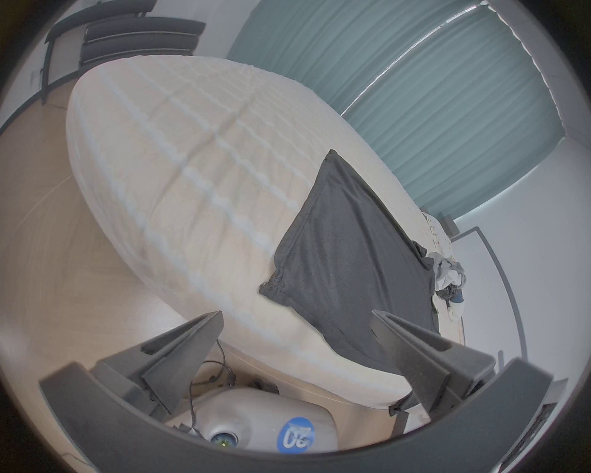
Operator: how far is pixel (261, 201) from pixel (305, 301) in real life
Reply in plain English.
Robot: The estimated distance from pixel (261, 201) to pixel (305, 301) is 0.130 metres.
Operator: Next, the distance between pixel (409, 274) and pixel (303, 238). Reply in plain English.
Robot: As the crow flies, pixel (409, 274) to pixel (303, 238) is 0.379 metres.
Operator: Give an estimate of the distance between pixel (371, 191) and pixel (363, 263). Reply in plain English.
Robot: In the real scene, pixel (371, 191) and pixel (363, 263) are separated by 0.272 metres, point to point.
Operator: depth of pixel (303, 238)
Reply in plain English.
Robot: The depth at pixel (303, 238) is 0.203 metres.
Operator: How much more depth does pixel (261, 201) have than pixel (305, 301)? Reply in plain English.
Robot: The front-to-back separation from pixel (305, 301) back to pixel (261, 201) is 0.030 metres.
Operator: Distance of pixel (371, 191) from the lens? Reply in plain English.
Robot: Along the camera's viewing axis, pixel (371, 191) is 0.436 metres out.
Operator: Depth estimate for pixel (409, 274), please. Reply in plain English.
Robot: The distance from the camera to pixel (409, 274) is 0.388 metres.
